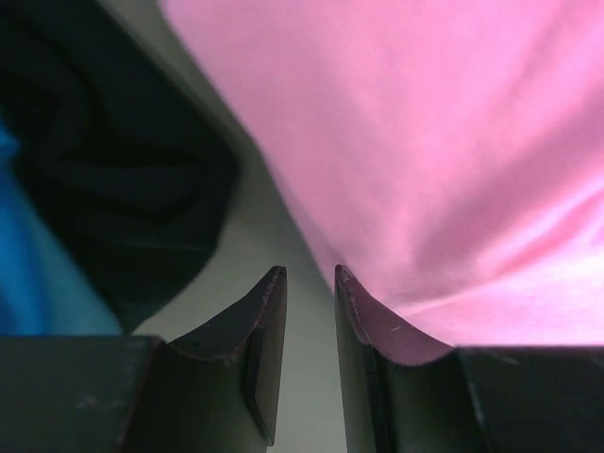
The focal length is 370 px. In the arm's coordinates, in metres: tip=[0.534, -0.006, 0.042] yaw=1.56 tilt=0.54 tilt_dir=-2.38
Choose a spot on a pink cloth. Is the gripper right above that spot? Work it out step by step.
Pink cloth: pixel (425, 160)
Going straight down, the gripper lands at: (317, 263)
Offset right in the image ≈ 0.037 m
Offset up in the image ≈ 0.047 m
Image right, in the arm's axes = (cos(yaw), sin(yaw)) = (cos(1.56), sin(1.56)) = (0.011, 1.000)
Image up, in the arm's axes = (-sin(yaw), cos(yaw)) = (-1.000, 0.011)
Move = offset right * image right + offset up * image up = 0.037 * (0.011, 1.000) + 0.047 * (-1.000, 0.011) = (-0.047, 0.038) m
Goal = tip + move = (0.534, -0.006) + (-0.047, 0.038) = (0.487, 0.032) m
Distance to move = sqrt((-0.047)^2 + 0.038^2) = 0.060 m
Lined up (within 0.02 m)? 0.060 >= 0.02, so no
